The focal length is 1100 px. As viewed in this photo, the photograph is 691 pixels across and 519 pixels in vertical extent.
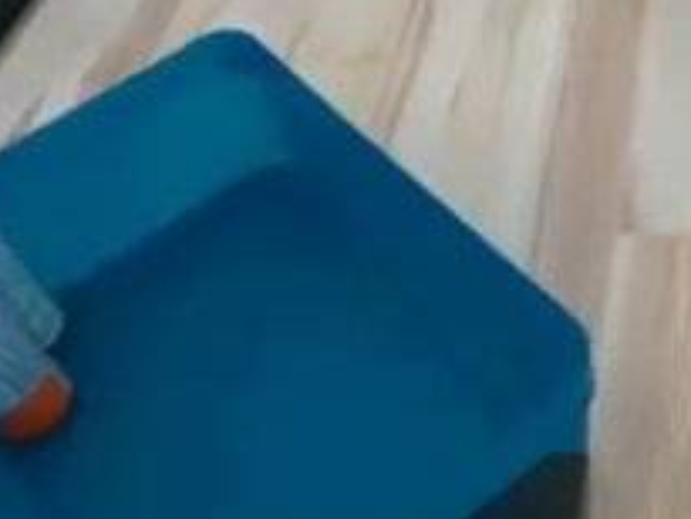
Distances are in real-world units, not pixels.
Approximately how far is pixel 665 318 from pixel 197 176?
0.226 m

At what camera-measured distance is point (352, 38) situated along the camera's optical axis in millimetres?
584

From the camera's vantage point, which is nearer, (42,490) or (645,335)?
(645,335)

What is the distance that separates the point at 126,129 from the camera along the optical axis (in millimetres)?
497

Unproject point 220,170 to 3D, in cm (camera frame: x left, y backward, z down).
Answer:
(5.3, -52.5, -4.0)

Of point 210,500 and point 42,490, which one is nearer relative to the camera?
point 210,500

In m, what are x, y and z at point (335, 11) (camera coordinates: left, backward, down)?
(0.002, -0.604, -0.131)

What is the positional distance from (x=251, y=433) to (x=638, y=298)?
15.7 centimetres

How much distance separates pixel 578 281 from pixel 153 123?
0.639 ft

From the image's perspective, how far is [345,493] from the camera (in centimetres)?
40.0

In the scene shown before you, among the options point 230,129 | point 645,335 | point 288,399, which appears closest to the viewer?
point 645,335

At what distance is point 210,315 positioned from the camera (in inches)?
18.88

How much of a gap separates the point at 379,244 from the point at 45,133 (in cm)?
13.9

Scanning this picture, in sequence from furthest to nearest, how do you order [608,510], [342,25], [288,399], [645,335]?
1. [342,25]
2. [288,399]
3. [645,335]
4. [608,510]

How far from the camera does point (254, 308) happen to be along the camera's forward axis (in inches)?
18.70

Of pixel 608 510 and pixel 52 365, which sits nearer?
pixel 608 510

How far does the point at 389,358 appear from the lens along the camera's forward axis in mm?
434

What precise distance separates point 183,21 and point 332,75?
0.110 metres

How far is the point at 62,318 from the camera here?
504 millimetres

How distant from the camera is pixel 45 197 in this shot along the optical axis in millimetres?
496

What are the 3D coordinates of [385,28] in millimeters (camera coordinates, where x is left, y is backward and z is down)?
(-23, -580, -118)

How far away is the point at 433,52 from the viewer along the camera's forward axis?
1.825 ft

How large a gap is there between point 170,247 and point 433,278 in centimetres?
13.9
